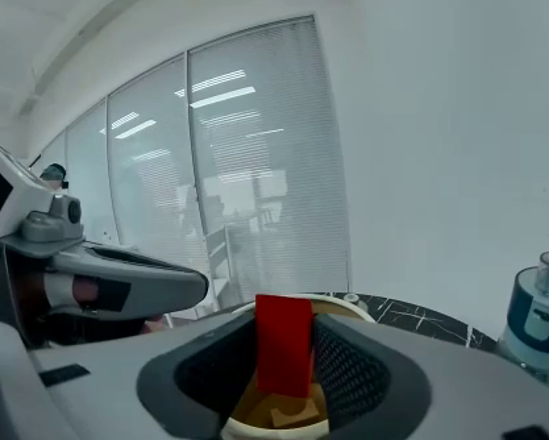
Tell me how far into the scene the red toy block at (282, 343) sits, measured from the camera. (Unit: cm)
10.2

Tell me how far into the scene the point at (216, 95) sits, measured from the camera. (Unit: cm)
135.4

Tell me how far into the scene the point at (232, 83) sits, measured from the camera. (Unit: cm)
131.5

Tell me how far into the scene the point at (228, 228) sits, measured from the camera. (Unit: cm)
149.6

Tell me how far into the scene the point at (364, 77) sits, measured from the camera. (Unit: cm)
104.4

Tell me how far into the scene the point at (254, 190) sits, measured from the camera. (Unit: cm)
139.9

